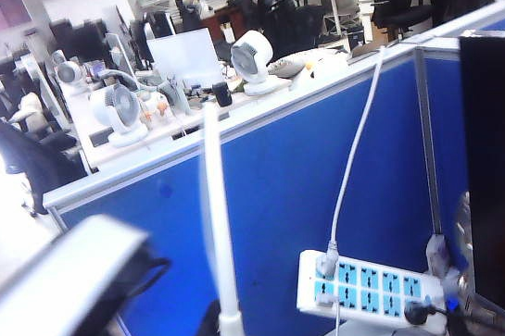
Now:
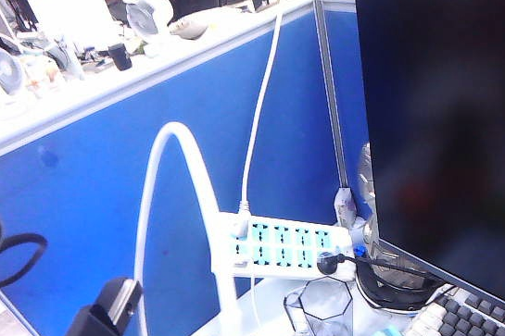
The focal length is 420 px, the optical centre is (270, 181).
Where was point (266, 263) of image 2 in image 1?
[351, 305]
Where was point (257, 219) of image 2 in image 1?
[344, 260]
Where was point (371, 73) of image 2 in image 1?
[473, 126]
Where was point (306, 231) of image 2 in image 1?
[394, 277]
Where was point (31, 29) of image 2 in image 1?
[148, 67]
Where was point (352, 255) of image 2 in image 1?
[444, 308]
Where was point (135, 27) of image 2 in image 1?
[237, 67]
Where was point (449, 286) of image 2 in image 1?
out of view
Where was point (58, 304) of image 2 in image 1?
[159, 321]
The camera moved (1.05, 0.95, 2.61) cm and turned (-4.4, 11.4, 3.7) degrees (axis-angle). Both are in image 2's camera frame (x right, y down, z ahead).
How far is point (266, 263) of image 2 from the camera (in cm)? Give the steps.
Match in image 1: (351, 305)
Lens distortion: small
Corrected for the turn = (351, 305) rotated by (4.4, -11.4, -3.7) degrees = (272, 266)
Parallax in x = 272 − 266 = 6 px, too small to triangulate
Estimated depth ≈ 67.9 cm
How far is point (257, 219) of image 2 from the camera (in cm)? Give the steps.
Match in image 1: (344, 260)
Lens distortion: small
Corrected for the turn = (344, 260) rotated by (4.4, -11.4, -3.7) degrees = (263, 224)
Parallax in x = 263 − 257 = 6 px, too small to triangulate
Estimated depth ≈ 69.9 cm
